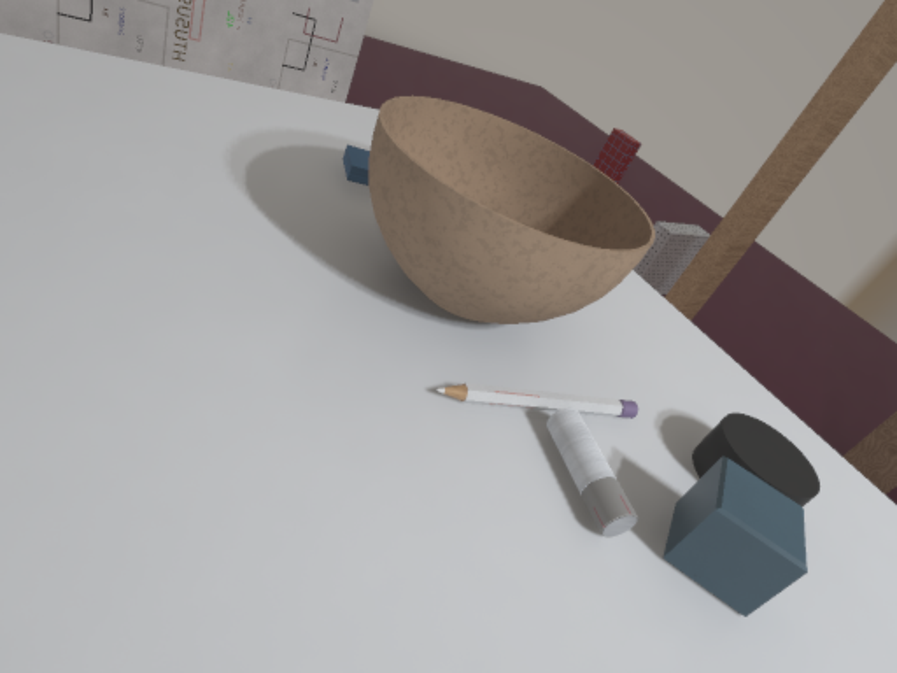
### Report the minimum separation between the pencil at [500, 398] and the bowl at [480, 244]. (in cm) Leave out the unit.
3.1

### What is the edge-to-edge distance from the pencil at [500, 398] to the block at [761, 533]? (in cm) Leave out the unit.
4.5

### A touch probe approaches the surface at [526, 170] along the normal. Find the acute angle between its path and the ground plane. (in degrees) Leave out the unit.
12

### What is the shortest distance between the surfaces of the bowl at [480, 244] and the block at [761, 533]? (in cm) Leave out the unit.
7.9

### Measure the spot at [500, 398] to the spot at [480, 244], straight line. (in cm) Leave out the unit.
6.3

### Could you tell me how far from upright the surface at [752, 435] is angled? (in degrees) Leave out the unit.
90

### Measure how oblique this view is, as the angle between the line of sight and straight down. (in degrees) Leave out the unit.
56

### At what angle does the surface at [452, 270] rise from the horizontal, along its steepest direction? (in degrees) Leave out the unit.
67

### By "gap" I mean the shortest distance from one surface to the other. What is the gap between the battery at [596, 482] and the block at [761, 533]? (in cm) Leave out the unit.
1.5

